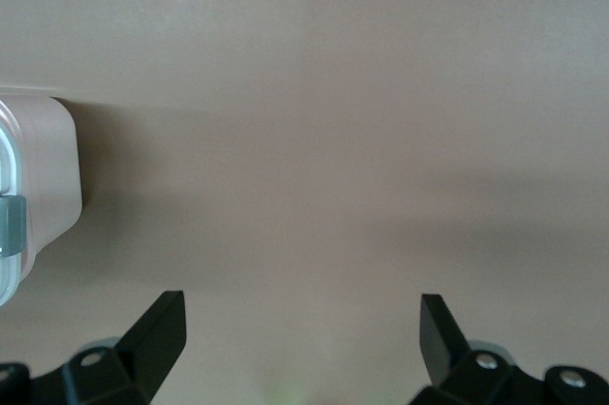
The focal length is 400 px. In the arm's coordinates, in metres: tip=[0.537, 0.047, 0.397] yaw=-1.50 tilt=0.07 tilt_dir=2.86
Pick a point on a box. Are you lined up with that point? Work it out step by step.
Box: at (40, 167)
Where the gripper would land: (330, 148)
Gap right in the picture ≈ -0.334 m
Gap up in the picture ≈ -0.002 m
Picture right, in the arm's axes = (cos(yaw), sin(yaw)) = (cos(-1.50), sin(-1.50)) = (0.071, -0.997)
Picture up, in the arm's axes = (-sin(yaw), cos(yaw)) = (0.997, 0.071)
Move = gap right × picture right + gap up × picture up = -0.334 × (0.071, -0.997) + (-0.002) × (0.997, 0.071) = (-0.026, 0.333) m
Target = tip + move = (0.537, 0.047) + (-0.026, 0.333) = (0.511, 0.380) m
Distance to move = √((-0.026)² + 0.333²) = 0.334 m
Lined up (within 0.02 m)? 0.334 ≥ 0.02, so no
